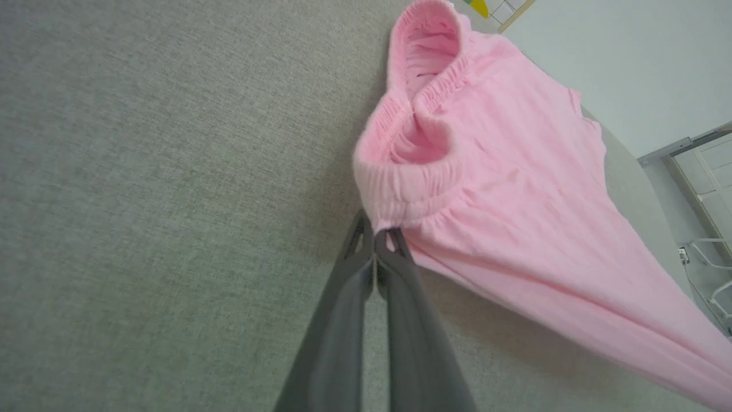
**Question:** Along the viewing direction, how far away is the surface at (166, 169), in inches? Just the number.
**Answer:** 4.8

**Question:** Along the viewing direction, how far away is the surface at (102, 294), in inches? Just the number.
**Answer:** 4.1

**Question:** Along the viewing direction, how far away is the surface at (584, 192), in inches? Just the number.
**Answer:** 10.0

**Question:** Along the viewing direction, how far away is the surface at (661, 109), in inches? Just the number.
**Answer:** 44.5

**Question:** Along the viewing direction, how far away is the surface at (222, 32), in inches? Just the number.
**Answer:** 6.0

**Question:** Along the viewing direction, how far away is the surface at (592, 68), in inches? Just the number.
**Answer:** 41.4

